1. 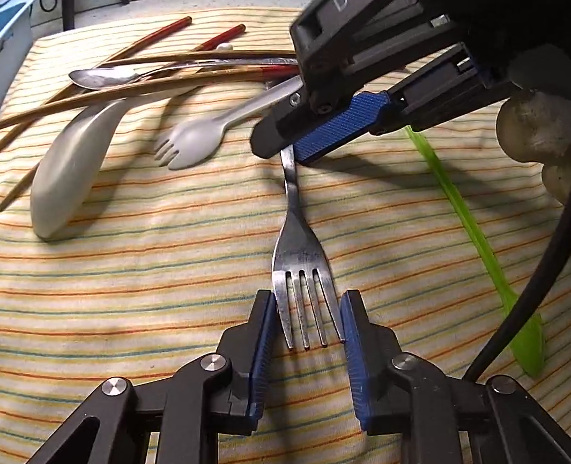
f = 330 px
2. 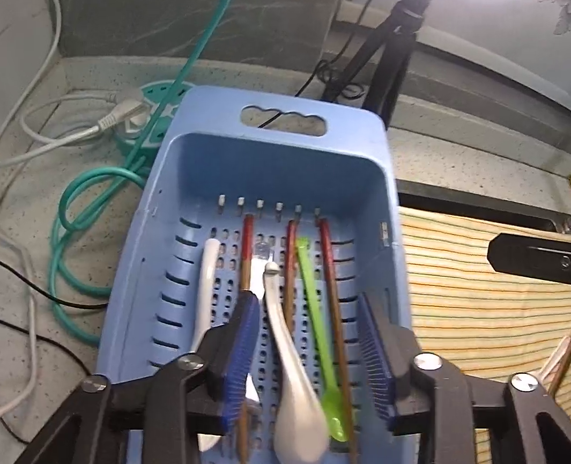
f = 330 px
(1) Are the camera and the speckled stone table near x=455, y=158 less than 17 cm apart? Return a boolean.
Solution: False
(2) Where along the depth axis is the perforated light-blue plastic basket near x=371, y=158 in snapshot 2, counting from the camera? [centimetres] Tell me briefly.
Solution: Maybe 25.5 cm.
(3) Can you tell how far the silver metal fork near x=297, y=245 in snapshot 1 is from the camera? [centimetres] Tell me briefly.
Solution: Approximately 14.2 cm.
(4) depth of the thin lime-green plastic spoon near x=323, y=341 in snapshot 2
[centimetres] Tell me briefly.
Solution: About 24.7 cm from the camera.
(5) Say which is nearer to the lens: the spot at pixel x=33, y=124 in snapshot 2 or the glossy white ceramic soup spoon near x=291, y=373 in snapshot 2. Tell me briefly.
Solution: The glossy white ceramic soup spoon near x=291, y=373 in snapshot 2.
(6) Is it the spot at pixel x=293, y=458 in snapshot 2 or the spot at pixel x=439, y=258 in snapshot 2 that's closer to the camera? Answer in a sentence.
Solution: It's the spot at pixel x=293, y=458 in snapshot 2.
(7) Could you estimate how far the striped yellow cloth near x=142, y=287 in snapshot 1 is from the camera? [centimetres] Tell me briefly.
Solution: 12.6 cm.
